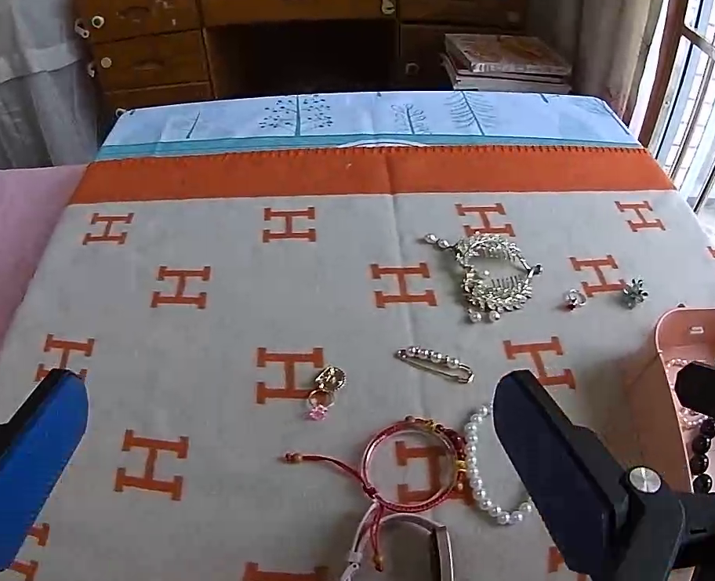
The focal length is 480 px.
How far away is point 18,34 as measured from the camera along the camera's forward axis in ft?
2.92

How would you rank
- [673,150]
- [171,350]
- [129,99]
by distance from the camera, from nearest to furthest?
1. [171,350]
2. [673,150]
3. [129,99]

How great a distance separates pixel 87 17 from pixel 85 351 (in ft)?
3.65

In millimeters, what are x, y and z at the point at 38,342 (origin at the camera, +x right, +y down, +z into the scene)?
(-251, 48, 324)

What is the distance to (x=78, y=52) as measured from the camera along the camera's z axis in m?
1.09

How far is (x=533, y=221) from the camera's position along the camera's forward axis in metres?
0.42

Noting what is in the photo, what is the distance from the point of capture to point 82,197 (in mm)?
437

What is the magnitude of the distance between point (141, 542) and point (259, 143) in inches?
16.04

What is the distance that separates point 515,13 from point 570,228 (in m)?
0.90

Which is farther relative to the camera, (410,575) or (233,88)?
(233,88)

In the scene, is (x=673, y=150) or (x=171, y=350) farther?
(x=673, y=150)

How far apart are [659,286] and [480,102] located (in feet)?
1.07

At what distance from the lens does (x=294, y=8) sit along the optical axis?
1.02m

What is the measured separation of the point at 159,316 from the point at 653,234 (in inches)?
17.86

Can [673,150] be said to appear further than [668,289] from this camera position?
Yes

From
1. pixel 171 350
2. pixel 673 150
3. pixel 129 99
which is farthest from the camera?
pixel 129 99

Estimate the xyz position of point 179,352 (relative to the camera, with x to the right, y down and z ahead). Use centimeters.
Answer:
(-12.5, 4.6, 32.7)

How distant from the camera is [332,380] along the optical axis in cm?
31.5

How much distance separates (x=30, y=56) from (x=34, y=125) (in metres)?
0.22

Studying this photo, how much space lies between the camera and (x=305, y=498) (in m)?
0.27

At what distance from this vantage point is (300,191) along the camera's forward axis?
1.449 feet

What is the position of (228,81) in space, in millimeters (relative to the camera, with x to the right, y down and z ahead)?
(-356, -592, 1238)

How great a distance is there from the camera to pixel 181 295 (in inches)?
14.19
